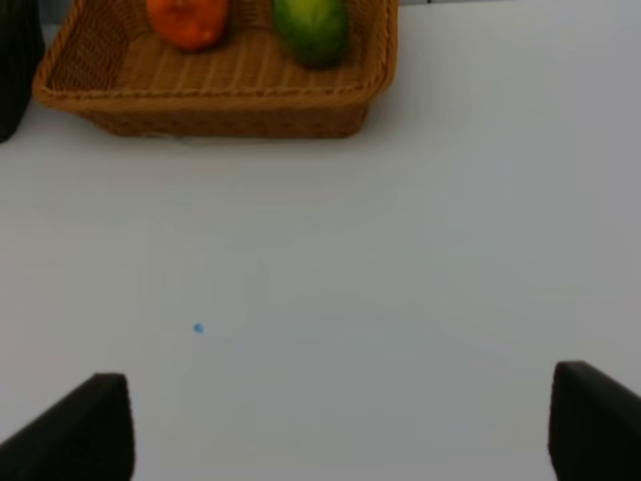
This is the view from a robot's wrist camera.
1. What's farther from the viewpoint: the spot at pixel (x=624, y=198) or the spot at pixel (x=464, y=387)?
The spot at pixel (x=624, y=198).
2. please estimate depth for the spot at pixel (x=194, y=304)
Around 433 millimeters.
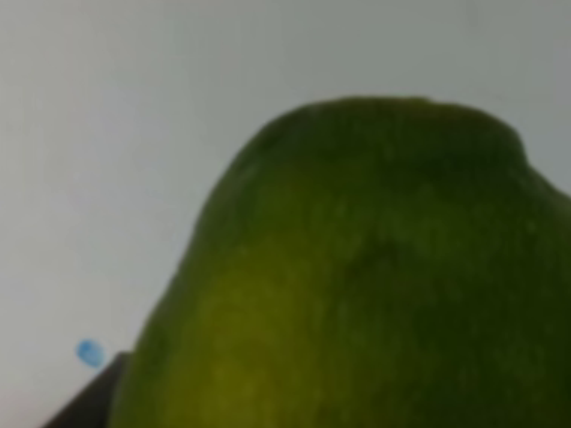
3. What's farther from the viewpoint: the spot at pixel (x=14, y=39) or the spot at pixel (x=69, y=419)?
The spot at pixel (x=14, y=39).
4. please estimate depth for the spot at pixel (x=555, y=32)
Around 229 millimeters.
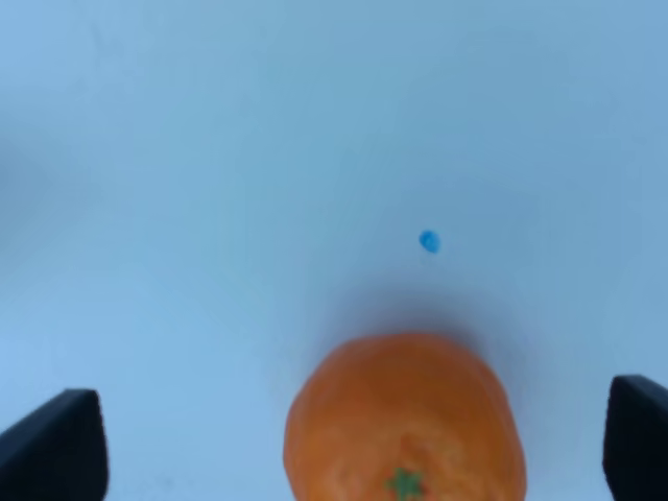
5. What's farther from the viewpoint: the spot at pixel (x=100, y=90) or the spot at pixel (x=320, y=419)?
The spot at pixel (x=100, y=90).
6. please estimate depth for the spot at pixel (x=25, y=24)
Around 217 millimeters.
